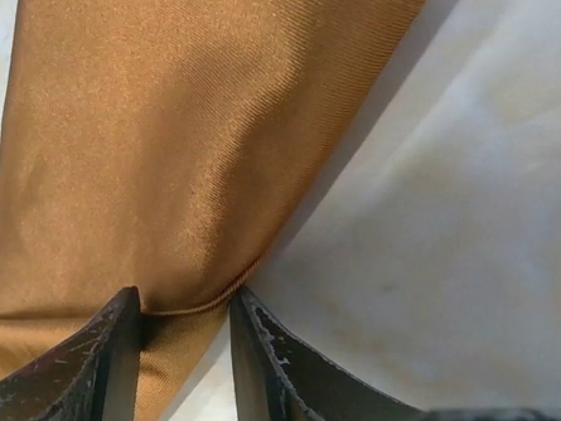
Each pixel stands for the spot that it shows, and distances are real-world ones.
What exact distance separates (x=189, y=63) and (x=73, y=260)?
0.07m

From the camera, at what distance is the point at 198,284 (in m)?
0.13

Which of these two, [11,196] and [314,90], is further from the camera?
[11,196]

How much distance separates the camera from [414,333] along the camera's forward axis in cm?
12.9

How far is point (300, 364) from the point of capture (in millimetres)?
92

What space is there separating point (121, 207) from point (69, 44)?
0.156 feet

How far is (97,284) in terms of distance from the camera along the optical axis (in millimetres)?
158

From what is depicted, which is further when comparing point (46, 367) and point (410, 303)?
point (410, 303)

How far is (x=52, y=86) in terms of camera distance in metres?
0.15

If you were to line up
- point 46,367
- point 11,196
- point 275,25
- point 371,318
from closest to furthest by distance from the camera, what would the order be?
point 46,367
point 275,25
point 371,318
point 11,196

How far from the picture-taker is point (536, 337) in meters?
0.12

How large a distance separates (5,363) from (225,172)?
0.430 ft

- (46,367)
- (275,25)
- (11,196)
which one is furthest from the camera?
(11,196)

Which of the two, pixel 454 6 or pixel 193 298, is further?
pixel 193 298

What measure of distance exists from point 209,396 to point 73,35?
0.11m

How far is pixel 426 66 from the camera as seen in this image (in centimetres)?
11.8

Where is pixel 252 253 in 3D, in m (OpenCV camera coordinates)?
(-0.007, 0.011, 0.133)

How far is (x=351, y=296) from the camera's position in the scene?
135 millimetres

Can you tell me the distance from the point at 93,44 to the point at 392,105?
7.9cm

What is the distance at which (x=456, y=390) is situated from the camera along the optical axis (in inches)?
4.95

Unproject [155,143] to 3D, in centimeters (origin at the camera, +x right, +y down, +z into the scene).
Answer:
(-3.1, -1.7, 13.4)

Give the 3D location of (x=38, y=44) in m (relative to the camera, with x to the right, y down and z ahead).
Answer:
(-0.072, -0.049, 0.154)
